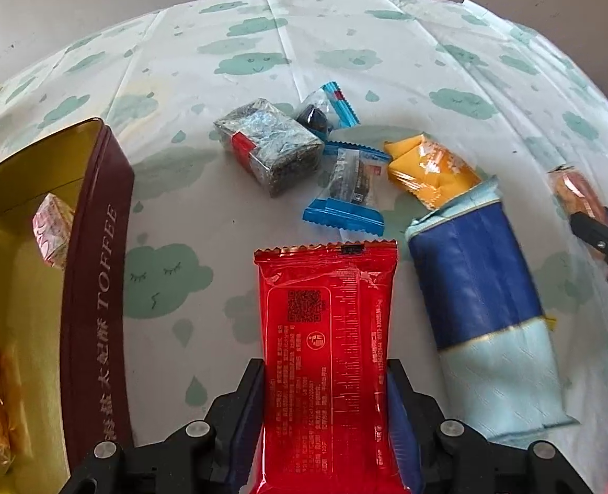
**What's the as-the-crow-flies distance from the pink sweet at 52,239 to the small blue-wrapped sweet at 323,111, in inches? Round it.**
7 in

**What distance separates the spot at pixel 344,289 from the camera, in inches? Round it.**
4 in

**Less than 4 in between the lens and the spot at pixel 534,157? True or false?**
false

